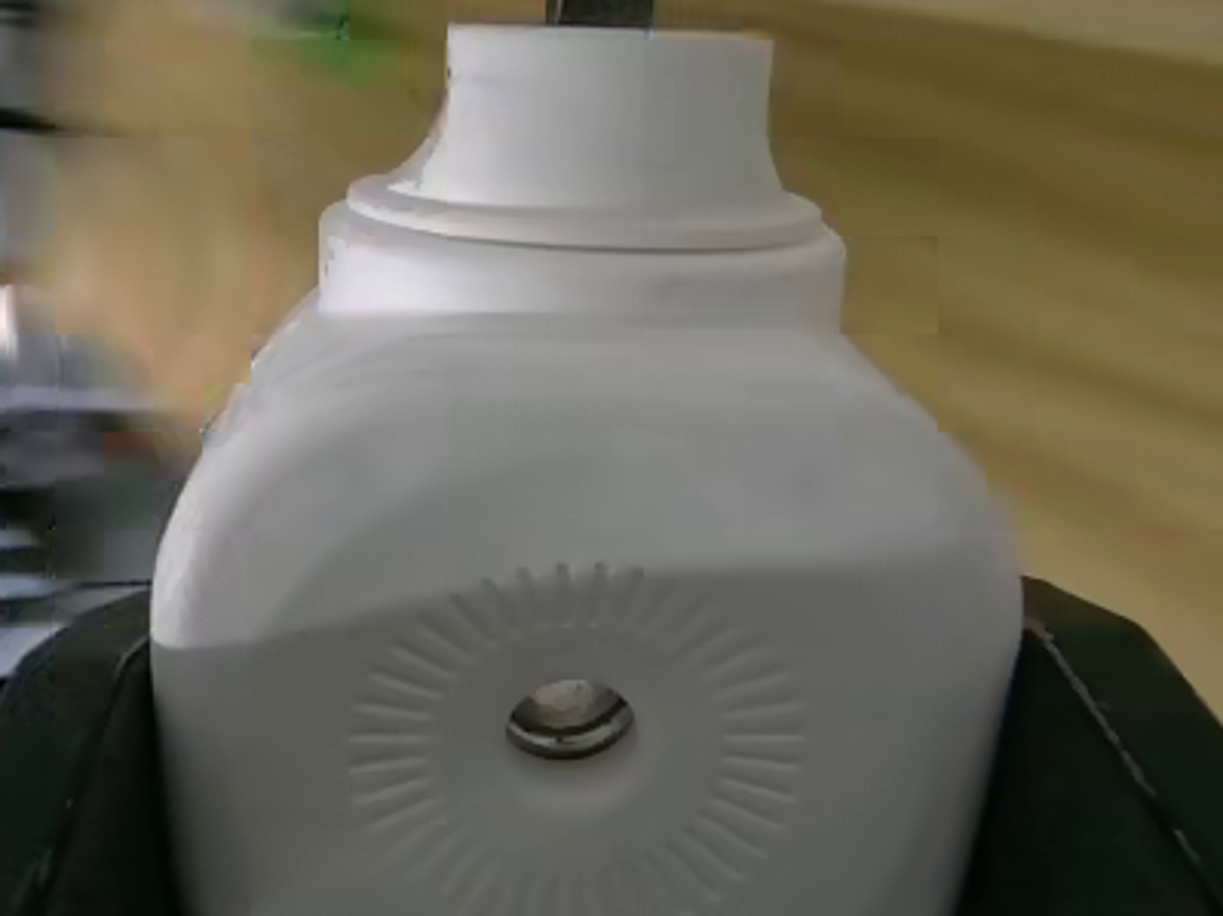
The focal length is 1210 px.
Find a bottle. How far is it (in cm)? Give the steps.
Pixel: (586, 611)
Opposite edges: (160, 556), (1013, 556)
Size in the image = 1013 − 160 = 853 px
True size ≈ 5.3 cm
Depth = focal length × true size ÷ size in the image = 1210 × 5.3 ÷ 853 = 7.5 cm
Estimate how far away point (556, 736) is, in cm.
8.0
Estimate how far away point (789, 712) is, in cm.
7.6
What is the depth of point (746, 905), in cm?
8.1
